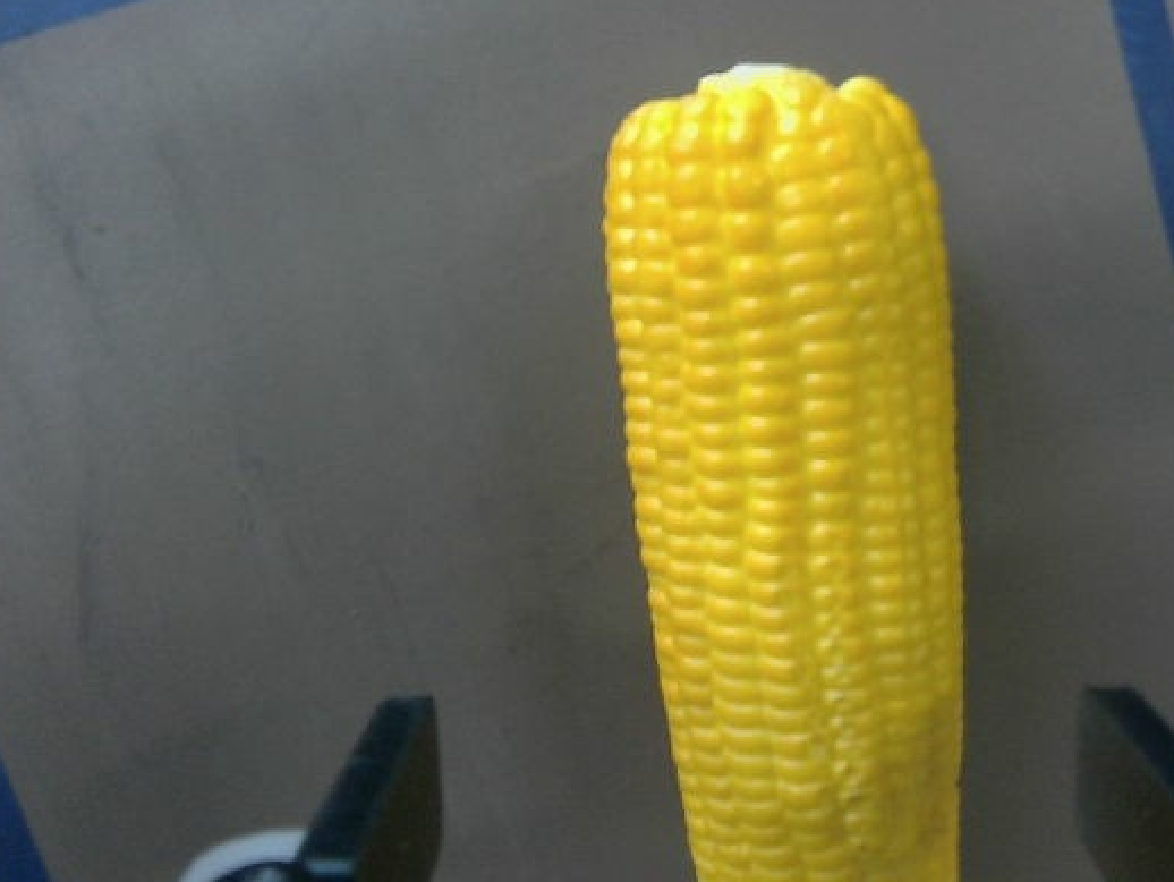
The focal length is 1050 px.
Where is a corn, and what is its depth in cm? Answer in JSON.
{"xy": [776, 234], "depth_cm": 14.1}
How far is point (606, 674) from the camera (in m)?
0.192
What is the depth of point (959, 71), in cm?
18.4
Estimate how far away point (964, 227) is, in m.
0.187
